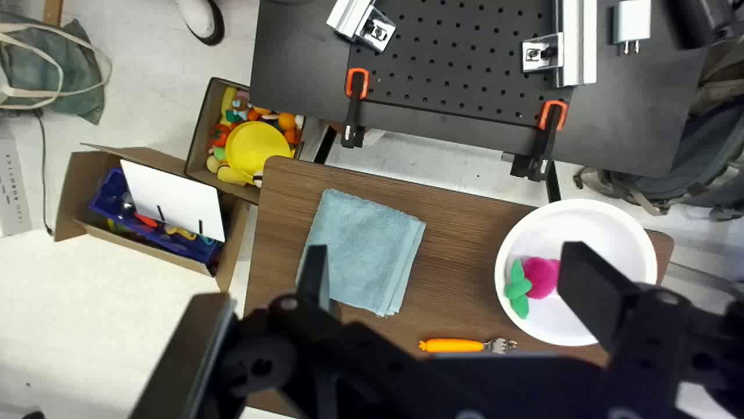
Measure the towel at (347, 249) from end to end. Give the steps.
Real size: about 16.5 cm
Endpoints: (308, 236), (410, 270)
Apparent size = sqrt((410 - 308)^2 + (270 - 236)^2) = 108 px
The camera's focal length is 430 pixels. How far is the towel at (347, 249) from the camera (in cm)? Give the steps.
Distance from the camera = focal length * real size / apparent size = 430 * 16.5 / 108 = 65.7 cm
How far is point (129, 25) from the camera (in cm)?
137.9
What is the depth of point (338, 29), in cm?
58.5
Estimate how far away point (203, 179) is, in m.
1.22
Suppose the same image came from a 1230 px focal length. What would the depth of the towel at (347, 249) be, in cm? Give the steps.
Distance from the camera = focal length * real size / apparent size = 1230 * 16.5 / 108 = 187.9 cm
